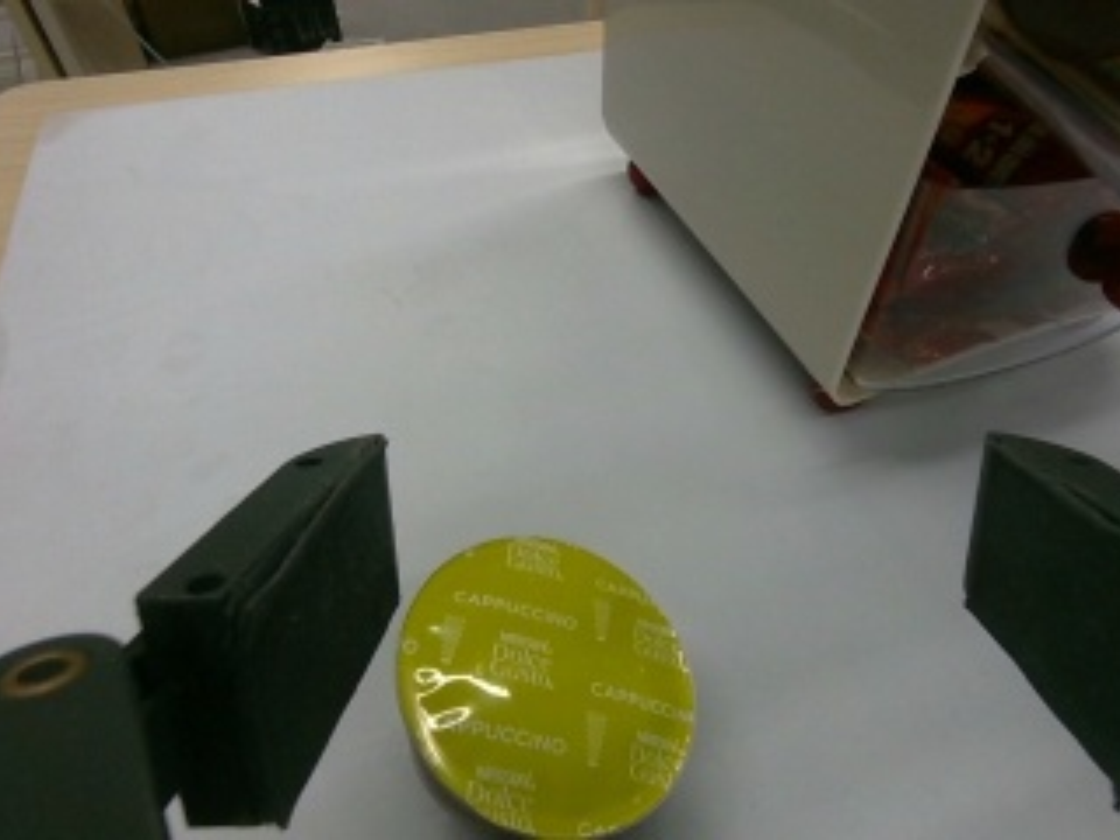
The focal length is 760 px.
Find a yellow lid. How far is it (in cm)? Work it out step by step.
Position in the image: (544, 673)
Edges: (400, 687), (691, 687)
Apparent size = 691 - 400 = 291 px
True size ~ 5.1 cm
Distance from the camera = focal length * true size / apparent size = 760 * 5.1 / 291 = 13.3 cm
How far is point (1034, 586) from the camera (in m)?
0.09
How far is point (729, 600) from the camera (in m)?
0.18
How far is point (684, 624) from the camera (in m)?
0.17
